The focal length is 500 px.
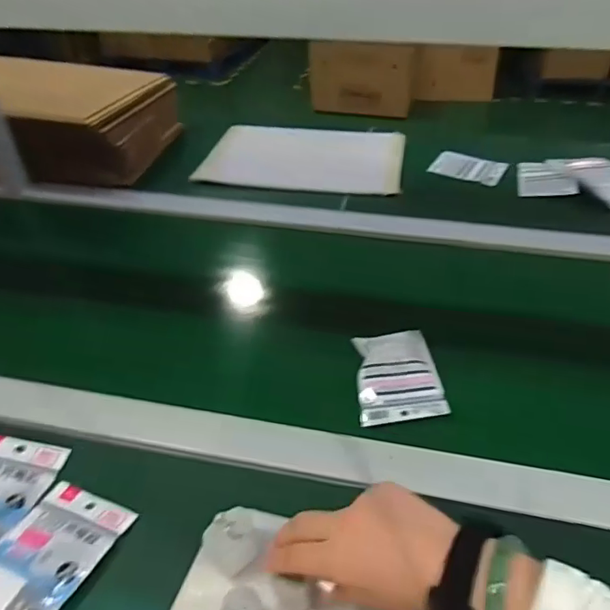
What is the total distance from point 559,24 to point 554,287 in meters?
0.673

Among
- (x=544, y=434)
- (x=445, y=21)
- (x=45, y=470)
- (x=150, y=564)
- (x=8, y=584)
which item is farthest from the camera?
(x=445, y=21)

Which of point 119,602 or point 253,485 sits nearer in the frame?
point 119,602

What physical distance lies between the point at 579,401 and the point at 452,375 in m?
0.296

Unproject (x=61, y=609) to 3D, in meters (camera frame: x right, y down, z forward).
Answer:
(-0.203, 0.253, 0.454)

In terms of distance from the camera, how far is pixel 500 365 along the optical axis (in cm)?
124.2

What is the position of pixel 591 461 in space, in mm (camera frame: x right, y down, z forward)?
(649, 350, 1121)

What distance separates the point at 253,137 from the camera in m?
1.096

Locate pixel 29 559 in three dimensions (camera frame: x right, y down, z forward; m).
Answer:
(-0.236, 0.217, 0.466)

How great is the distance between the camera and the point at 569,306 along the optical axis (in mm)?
1135

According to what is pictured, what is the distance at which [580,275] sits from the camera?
3.643 feet

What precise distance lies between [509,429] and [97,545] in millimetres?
1028

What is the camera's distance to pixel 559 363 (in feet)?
3.829

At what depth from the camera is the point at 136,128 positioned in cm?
99.9

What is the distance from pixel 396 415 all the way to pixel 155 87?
869 mm

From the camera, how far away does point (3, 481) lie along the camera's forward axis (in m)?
0.538

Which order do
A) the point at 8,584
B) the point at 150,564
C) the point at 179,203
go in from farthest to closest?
the point at 179,203
the point at 150,564
the point at 8,584

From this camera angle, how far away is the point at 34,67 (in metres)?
0.971

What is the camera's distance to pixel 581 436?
3.715 feet

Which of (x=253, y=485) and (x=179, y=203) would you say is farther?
(x=179, y=203)

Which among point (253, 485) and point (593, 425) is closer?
point (253, 485)

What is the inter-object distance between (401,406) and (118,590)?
0.329 meters

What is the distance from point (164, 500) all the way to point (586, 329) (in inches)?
39.59
